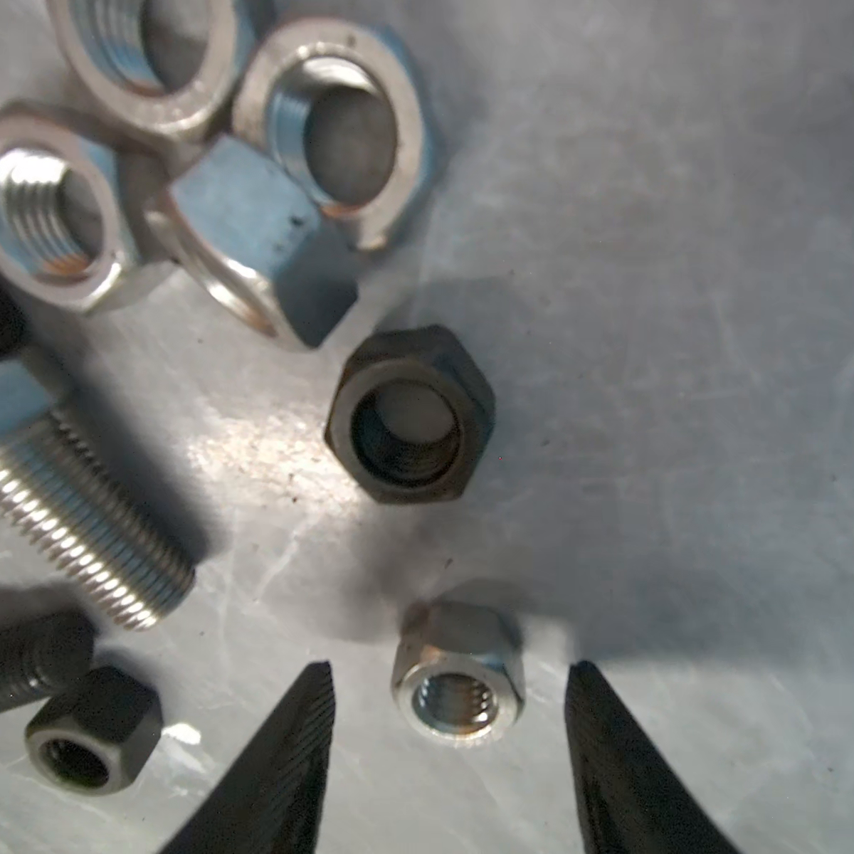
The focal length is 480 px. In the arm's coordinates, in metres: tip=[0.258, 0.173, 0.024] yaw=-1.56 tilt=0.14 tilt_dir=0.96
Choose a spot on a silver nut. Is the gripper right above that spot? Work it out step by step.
Silver nut: at (457, 665)
Where the gripper would land: (445, 677)
Offset right in the image ≈ 0.003 m
Offset up in the image ≈ 0.008 m
Image right, in the arm's axes = (cos(yaw), sin(yaw)) = (cos(-1.56), sin(-1.56)) = (0.011, -1.000)
Image up, in the arm's axes = (-sin(yaw), cos(yaw)) = (1.000, 0.011)
Move = offset right * image right + offset up * image up = 0.003 * (0.011, -1.000) + 0.008 * (1.000, 0.011) = (0.008, -0.003) m
New position = tip + move = (0.258, 0.173) + (0.008, -0.003) = (0.266, 0.170) m
Length of the move = sqrt(0.008^2 + (-0.003)^2) = 0.009 m
Lined up (within 0.02 m)? 0.009 < 0.02, so yes
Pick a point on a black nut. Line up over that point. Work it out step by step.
Black nut: at (410, 422)
Where the gripper would land: (445, 677)
Offset right in the image ≈ -0.006 m
Offset up in the image ≈ 0.049 m
Image right, in the arm's axes = (cos(yaw), sin(yaw)) = (cos(-1.56), sin(-1.56)) = (0.011, -1.000)
Image up, in the arm's axes = (-sin(yaw), cos(yaw)) = (1.000, 0.011)
Move = offset right * image right + offset up * image up = -0.006 * (0.011, -1.000) + 0.049 * (1.000, 0.011) = (0.049, 0.007) m
New position = tip + move = (0.258, 0.173) + (0.049, 0.007) = (0.307, 0.180) m
Length of the move = sqrt(0.049^2 + 0.007^2) = 0.049 m
Lined up to begin with (within 0.02 m)? 0.049 >= 0.02, so no
